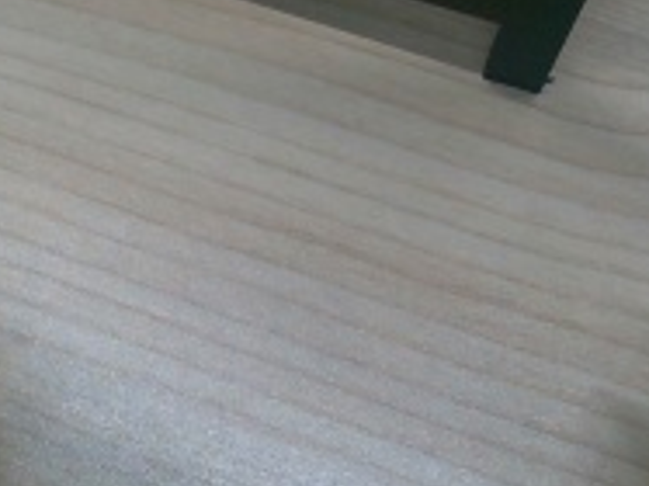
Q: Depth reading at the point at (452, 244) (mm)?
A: 89 millimetres
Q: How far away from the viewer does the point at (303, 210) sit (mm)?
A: 89 millimetres
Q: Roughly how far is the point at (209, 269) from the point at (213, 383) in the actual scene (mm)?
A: 14 millimetres
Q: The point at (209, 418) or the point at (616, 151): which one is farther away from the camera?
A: the point at (616, 151)
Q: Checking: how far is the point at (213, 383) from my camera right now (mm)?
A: 77 millimetres
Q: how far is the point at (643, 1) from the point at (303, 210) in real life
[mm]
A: 60 millimetres
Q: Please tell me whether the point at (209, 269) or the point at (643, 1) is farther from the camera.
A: the point at (643, 1)
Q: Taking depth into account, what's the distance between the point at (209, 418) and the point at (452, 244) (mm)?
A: 34 millimetres
